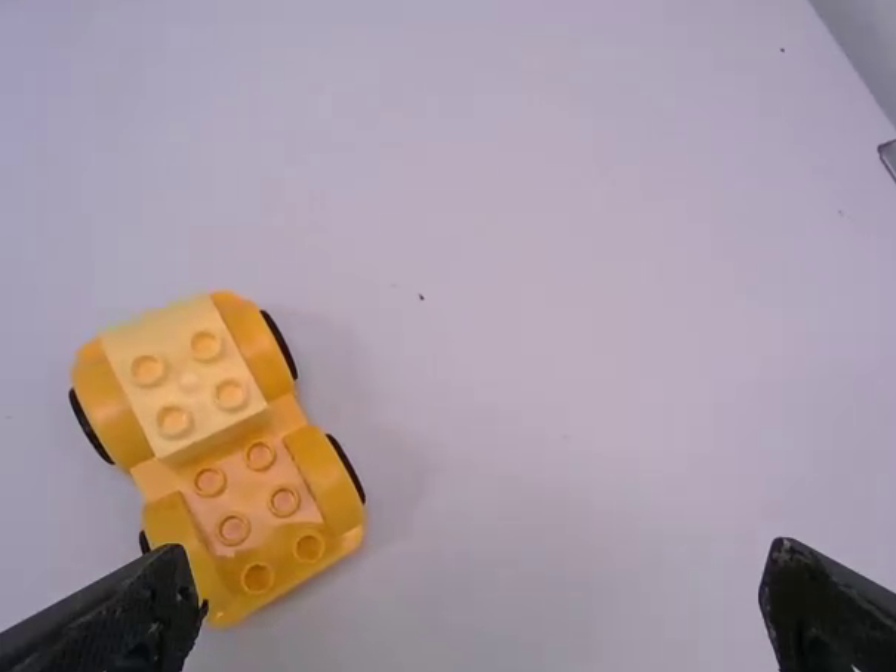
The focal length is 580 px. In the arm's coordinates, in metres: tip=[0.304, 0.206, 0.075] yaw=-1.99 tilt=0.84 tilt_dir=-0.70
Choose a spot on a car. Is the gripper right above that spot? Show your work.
Car: at (182, 395)
Spot straight below the gripper: (384, 574)
Error right in the picture ≈ -0.062 m
Error up in the picture ≈ 0.047 m
Picture right, in the arm's axes = (cos(yaw), sin(yaw)) = (cos(-1.99), sin(-1.99)) = (-0.407, -0.913)
Picture up, in the arm's axes = (-sin(yaw), cos(yaw)) = (0.913, -0.407)
Move = error right · picture right + error up · picture up = -0.062 · (-0.407, -0.913) + 0.047 · (0.913, -0.407) = (0.068, 0.037) m
Goal = tip + move = (0.304, 0.206) + (0.068, 0.037) = (0.372, 0.243) m
Length of the move = √(0.068² + 0.037²) = 0.077 m
Lined up (within 0.02 m)? 0.077 ≥ 0.02, so no
